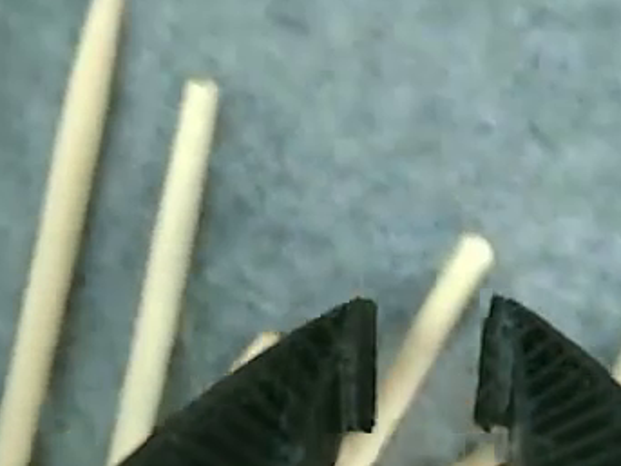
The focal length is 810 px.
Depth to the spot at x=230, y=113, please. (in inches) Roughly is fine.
I'd estimate 5 inches.

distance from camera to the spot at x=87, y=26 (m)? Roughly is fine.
About 0.11 metres from the camera.

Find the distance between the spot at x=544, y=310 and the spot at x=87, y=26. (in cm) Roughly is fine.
Around 8 centimetres, point to point.

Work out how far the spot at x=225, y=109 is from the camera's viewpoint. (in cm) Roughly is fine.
It's about 12 centimetres away.

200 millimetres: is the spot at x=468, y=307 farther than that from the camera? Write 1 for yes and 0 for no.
0

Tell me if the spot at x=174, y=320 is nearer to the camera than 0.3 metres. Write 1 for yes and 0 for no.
1

